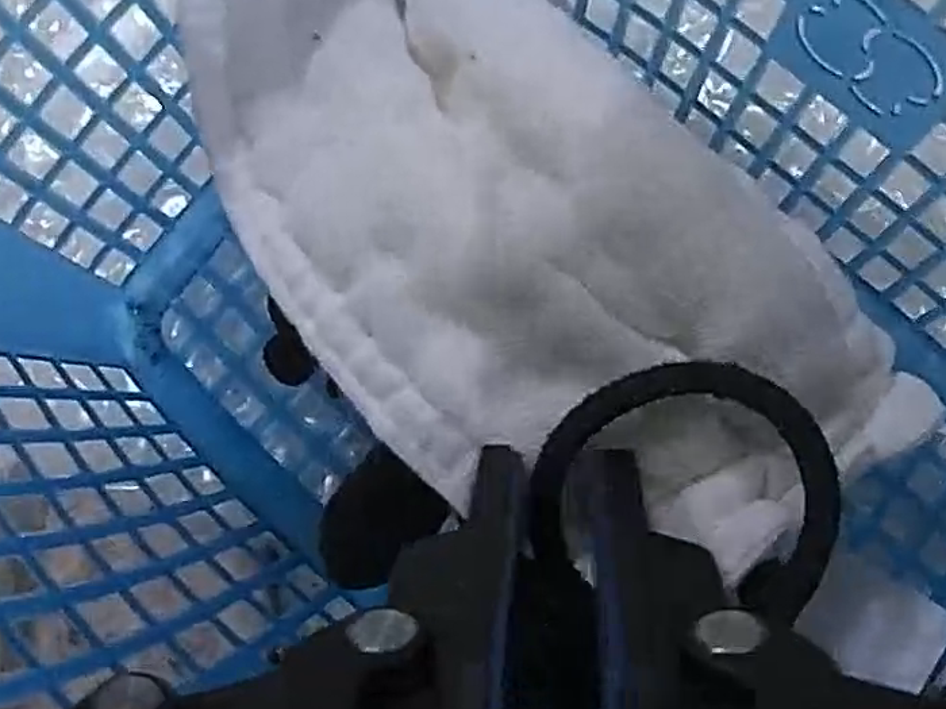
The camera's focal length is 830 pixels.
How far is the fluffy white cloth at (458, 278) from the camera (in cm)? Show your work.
Physical span: about 7.1 cm
Edges: (349, 396), (638, 85)
Apparent span = sqrt((638 - 349)^2 + (396 - 85)^2) = 425 px
Distance = focal length * physical span / apparent span = 830 * 7.1 / 425 = 13.9 cm
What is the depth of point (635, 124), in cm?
13.6
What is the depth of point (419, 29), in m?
0.148
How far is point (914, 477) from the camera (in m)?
0.192
